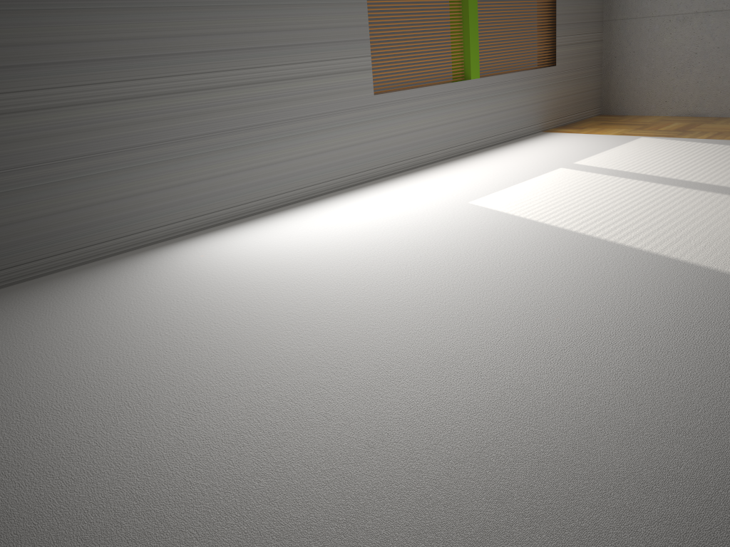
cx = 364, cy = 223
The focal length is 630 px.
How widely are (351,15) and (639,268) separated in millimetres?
2842

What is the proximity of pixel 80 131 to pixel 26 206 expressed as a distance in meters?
0.48

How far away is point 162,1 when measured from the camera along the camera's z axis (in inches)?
142

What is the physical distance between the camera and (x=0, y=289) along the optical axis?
3.22 m

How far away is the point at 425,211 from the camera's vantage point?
4.01 m

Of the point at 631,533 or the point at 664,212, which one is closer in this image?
the point at 631,533

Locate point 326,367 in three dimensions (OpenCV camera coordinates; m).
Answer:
(-0.13, 0.49, 2.15)

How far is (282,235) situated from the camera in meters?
3.75

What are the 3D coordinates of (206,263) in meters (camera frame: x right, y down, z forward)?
(-0.85, 0.21, 3.36)

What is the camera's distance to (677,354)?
6.73ft

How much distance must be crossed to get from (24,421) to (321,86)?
310cm

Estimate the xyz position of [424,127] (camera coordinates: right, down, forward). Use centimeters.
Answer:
(51, -82, 538)

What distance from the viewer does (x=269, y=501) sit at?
1.54m

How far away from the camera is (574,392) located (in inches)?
74.2

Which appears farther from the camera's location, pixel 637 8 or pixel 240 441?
pixel 637 8

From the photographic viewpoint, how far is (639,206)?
372cm

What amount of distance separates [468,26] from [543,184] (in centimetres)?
193

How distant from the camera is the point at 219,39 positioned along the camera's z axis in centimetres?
390

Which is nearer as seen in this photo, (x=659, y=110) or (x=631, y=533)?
(x=631, y=533)

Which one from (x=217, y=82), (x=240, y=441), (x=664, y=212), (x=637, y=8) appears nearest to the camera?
(x=240, y=441)

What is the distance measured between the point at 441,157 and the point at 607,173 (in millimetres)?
1483

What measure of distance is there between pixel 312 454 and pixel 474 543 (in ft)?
1.68

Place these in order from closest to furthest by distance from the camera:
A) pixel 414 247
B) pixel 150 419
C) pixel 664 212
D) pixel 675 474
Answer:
1. pixel 675 474
2. pixel 150 419
3. pixel 414 247
4. pixel 664 212
